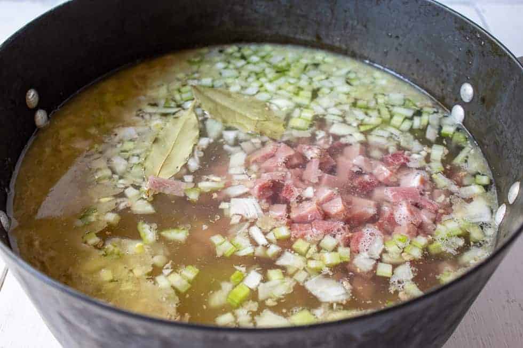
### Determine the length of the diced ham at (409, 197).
3.1 centimetres.

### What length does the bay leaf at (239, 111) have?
6.3 centimetres.

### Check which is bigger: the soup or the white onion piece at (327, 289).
The soup.

